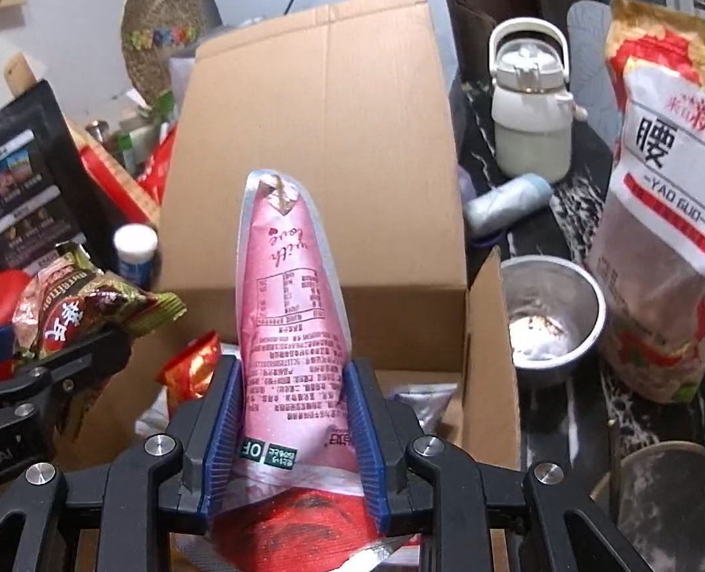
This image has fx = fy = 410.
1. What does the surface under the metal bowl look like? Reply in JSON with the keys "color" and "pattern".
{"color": "black and white", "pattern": "marbled"}
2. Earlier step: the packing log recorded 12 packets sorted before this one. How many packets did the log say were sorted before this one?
The log recorded 12 packets.
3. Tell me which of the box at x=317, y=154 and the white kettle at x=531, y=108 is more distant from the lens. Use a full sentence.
Between the box at x=317, y=154 and the white kettle at x=531, y=108, the object deeper in the scene is the white kettle.
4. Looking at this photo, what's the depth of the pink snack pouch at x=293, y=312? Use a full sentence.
The distance between the lens and the pink snack pouch at x=293, y=312 is 126 mm.
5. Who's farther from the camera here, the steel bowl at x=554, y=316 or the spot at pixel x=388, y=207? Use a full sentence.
Between the steel bowl at x=554, y=316 and the spot at pixel x=388, y=207, the more distant from the lens is the steel bowl at x=554, y=316.
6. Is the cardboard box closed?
No, it's open.
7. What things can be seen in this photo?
There is an open cardboard box, a pink packet held in a gripper, other snack packets, a metal bowl, a pale container with a handle and a large printed bag.
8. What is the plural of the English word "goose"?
Geese
